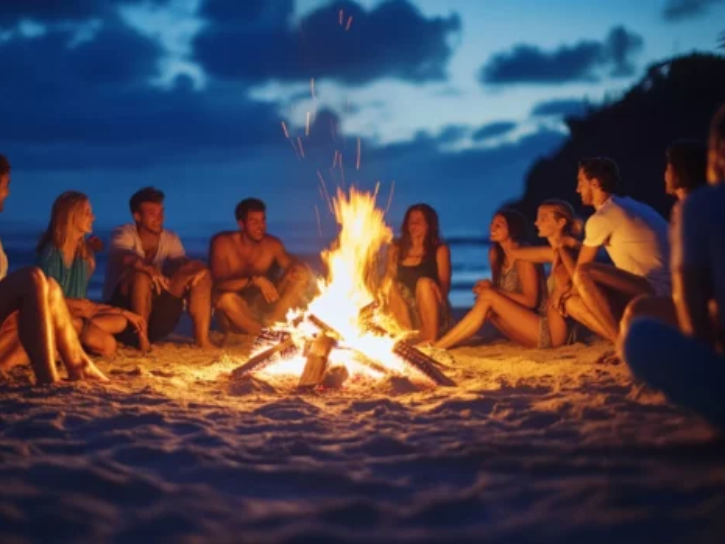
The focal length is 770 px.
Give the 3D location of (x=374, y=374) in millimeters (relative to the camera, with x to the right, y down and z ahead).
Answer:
(92, 778, 5800)

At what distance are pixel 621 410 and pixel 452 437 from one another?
3.20 ft

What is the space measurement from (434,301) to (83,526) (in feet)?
17.8

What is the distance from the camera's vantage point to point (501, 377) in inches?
227

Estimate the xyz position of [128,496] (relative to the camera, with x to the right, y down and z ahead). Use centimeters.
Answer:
(-95, 92, 307)

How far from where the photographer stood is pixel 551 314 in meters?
7.52

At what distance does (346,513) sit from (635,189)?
90.6 feet

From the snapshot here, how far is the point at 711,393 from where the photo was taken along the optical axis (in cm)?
314

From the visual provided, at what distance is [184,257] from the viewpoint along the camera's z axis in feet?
26.5

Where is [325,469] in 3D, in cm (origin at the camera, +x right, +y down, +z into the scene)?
(-17, 88, 339)

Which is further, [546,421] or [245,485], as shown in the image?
[546,421]

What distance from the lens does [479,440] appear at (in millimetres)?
3820

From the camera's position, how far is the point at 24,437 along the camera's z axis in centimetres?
390

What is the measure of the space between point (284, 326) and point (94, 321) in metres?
1.87

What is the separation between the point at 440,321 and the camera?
800 centimetres

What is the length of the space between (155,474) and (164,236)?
5165 millimetres

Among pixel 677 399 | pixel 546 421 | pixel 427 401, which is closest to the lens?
pixel 677 399

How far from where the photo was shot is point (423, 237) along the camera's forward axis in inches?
324

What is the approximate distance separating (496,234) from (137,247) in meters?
3.66

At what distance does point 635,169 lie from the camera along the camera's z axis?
2888 centimetres

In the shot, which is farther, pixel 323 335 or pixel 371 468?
pixel 323 335

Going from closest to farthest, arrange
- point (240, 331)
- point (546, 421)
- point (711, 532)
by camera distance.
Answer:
point (711, 532) < point (546, 421) < point (240, 331)

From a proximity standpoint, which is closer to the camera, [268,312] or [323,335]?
[323,335]
